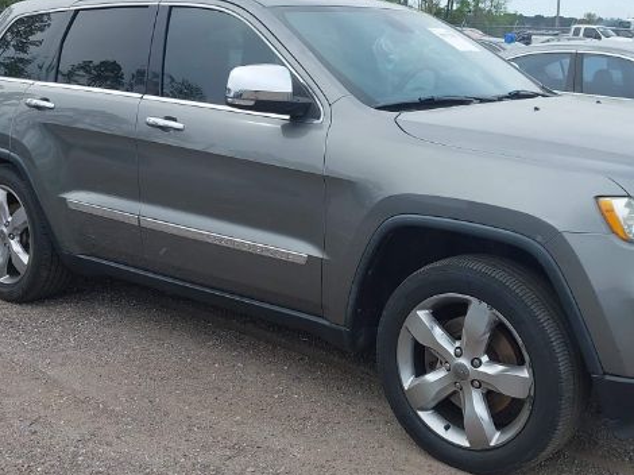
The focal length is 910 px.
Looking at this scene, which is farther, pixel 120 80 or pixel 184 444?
pixel 120 80

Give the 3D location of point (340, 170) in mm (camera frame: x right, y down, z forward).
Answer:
(96, -269, 3658)

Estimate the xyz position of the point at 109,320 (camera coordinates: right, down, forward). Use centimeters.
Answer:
(-117, 47, 519)

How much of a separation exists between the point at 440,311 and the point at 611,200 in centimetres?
79

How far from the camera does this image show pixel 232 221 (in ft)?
13.4

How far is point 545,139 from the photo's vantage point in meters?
3.34

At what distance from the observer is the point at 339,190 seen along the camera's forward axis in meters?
3.67

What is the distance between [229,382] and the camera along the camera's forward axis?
4324 millimetres

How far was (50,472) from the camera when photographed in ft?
11.4

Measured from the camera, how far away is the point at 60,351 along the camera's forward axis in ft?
15.5

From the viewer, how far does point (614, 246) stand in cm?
300

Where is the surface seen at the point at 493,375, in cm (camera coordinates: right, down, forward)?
(63, 50, 326)

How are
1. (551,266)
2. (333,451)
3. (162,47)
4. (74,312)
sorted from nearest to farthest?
1. (551,266)
2. (333,451)
3. (162,47)
4. (74,312)

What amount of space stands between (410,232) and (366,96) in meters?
0.65

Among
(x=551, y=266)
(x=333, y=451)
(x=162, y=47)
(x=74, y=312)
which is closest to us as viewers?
(x=551, y=266)

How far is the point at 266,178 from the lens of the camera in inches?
155

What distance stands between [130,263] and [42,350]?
2.09ft

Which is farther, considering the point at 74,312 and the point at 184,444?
the point at 74,312

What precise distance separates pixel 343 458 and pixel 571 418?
93 cm

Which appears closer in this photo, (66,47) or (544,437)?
(544,437)

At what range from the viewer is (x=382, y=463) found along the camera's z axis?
3554mm

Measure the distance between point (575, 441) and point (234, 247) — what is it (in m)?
1.68

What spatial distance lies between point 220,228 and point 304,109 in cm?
70
